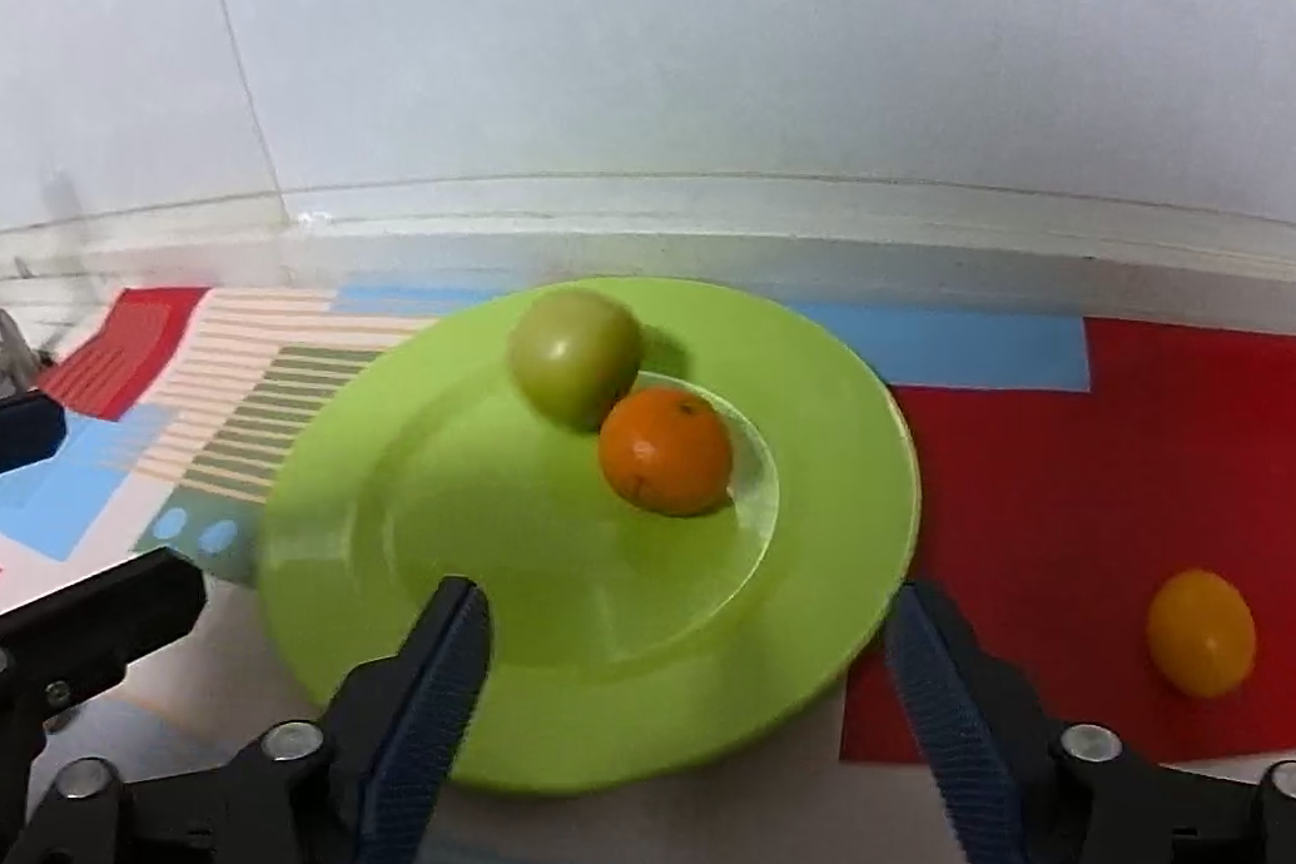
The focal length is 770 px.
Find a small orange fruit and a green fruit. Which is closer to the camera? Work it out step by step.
Small orange fruit: at (668, 453), depth ≈ 23.0 cm
Green fruit: at (577, 346), depth ≈ 26.8 cm
Comparison: 23.0 < 26.8
Closer to the camera: small orange fruit
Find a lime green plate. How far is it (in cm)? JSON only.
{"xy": [654, 645], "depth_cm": 20.7}
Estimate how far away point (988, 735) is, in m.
0.076
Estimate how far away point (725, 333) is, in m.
0.298
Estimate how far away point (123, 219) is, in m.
0.392
